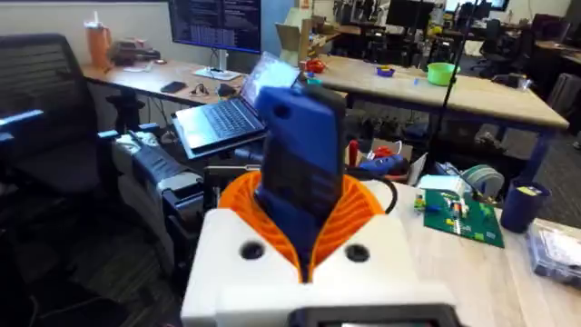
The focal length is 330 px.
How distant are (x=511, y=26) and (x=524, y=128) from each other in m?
6.546

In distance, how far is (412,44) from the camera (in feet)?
14.818

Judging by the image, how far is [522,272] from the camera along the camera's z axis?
0.629 m

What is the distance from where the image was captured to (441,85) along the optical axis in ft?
7.522

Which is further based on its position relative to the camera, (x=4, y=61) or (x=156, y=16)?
(x=156, y=16)

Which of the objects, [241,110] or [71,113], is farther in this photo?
[71,113]

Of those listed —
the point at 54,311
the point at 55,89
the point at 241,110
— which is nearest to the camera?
the point at 241,110

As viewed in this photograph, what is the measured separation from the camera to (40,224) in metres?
1.868

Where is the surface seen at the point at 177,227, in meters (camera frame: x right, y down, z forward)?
(-0.137, 0.081, 0.388)

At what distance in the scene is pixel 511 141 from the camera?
3502mm

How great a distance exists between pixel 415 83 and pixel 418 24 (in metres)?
2.971

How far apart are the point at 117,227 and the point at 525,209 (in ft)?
6.418

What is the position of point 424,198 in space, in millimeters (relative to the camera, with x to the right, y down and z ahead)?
(322, 99, 823)

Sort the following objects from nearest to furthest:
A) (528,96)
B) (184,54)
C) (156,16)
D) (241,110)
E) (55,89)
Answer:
(241,110) < (55,89) < (528,96) < (156,16) < (184,54)

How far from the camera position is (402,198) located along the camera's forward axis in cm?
81.9

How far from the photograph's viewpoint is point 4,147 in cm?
151.6

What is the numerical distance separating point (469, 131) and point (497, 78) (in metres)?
0.554

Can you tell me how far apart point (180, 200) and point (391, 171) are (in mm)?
790

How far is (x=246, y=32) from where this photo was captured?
1.795 m

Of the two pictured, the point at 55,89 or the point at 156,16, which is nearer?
the point at 55,89

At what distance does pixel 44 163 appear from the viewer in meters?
1.562

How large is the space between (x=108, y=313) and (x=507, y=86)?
2.874 m

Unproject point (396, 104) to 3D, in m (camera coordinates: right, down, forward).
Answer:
(0.622, -0.334, 2.030)
